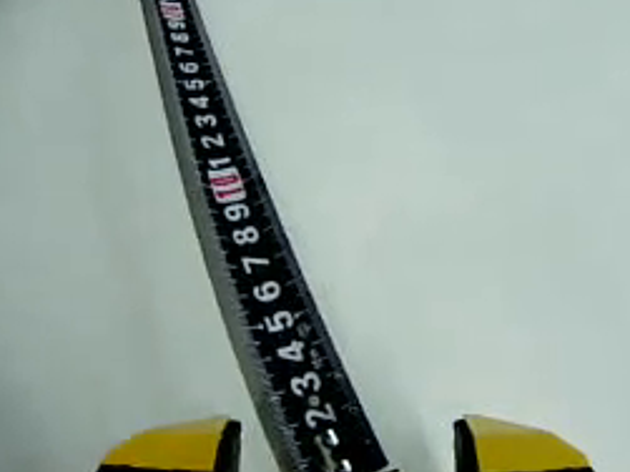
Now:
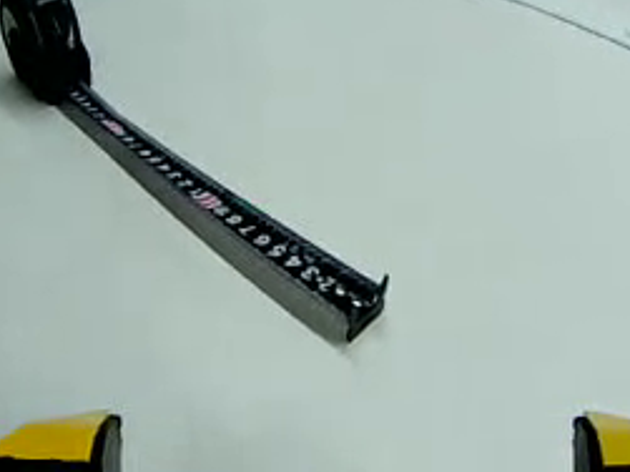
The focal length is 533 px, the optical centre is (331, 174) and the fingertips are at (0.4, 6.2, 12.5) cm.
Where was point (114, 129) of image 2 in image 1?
[176, 12]
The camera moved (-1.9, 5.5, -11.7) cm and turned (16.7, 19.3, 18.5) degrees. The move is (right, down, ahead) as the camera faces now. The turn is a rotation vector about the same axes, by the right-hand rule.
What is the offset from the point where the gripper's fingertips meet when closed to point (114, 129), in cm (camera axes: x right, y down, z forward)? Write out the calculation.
Same point in image 1: (176, 12)
Lens distortion: significant, but it mostly cancels in the depth
Corrected for the turn = (176, 12) rotated by (-16.7, -19.3, -18.5) degrees = (-65, 254)
Parallax in x = -65 - 114 = -179 px
Pixels from centre = -65 - 331 = -396 px
Depth = (focal length × move right - pixels from centre × move ahead) / parallax = (533 × (-1.9) - (-396) × (-11.7)) / (-179) = (-1012.7 - 4633.2) / (-179) = -5645.9 / (-179) = 31.5 cm
Right of the camera ≈ -13.7 cm
Down from the camera ≈ -2.9 cm
Offset = (right, down, depth) - fingertips = (-13.7, -2.9, 31.5) - (0.4, 6.2, 12.5) = (-14.1, -9.1, 19.0) cm
Between the fingers? no
